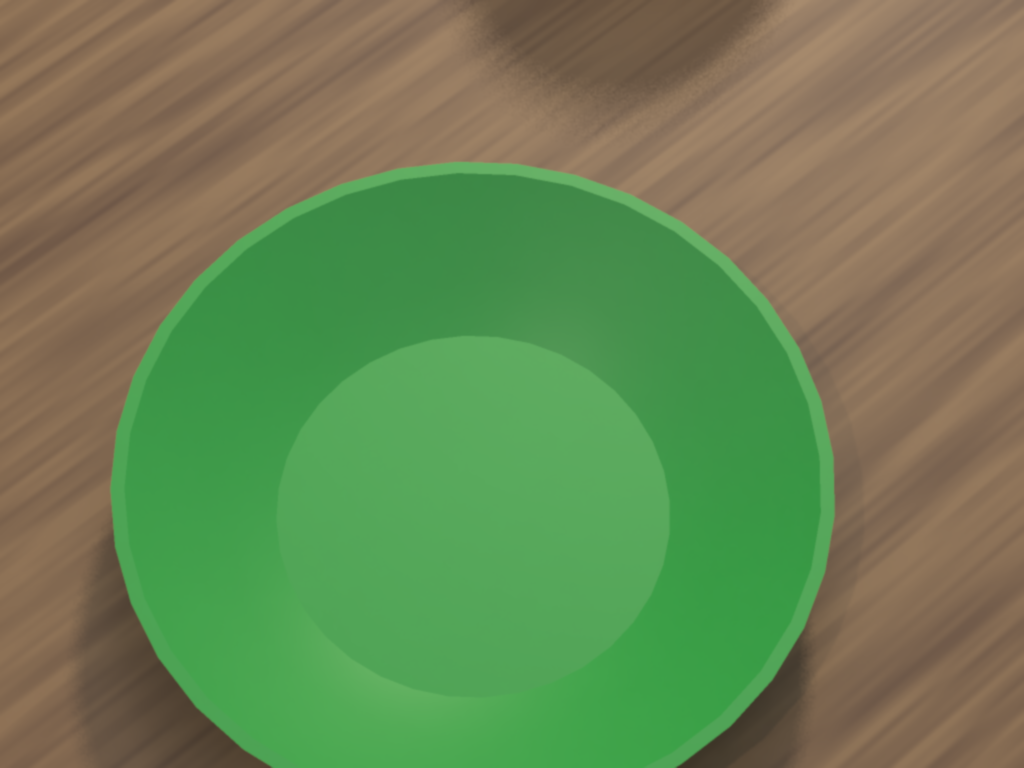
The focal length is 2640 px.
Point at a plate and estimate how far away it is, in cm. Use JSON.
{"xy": [472, 480], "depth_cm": 59.4}
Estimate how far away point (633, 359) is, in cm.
60.4
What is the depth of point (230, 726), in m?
0.546
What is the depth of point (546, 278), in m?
0.609
